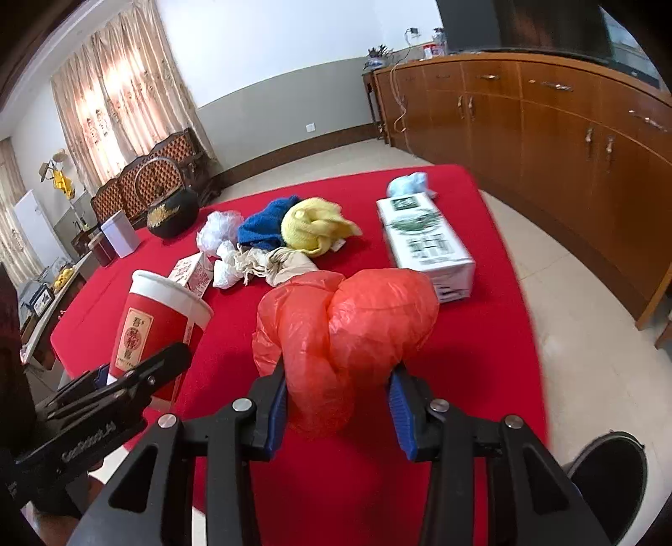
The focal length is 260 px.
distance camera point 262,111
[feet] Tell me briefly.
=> About 6.8 ft.
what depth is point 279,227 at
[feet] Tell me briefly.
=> It's 1.0 ft away.
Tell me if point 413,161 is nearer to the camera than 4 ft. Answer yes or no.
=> No
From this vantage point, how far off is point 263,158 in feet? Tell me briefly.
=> Its depth is about 7.9 ft.
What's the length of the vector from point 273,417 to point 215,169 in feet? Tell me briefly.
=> Close to 9.6 ft.
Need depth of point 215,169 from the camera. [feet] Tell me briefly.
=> Roughly 7.7 ft from the viewpoint.
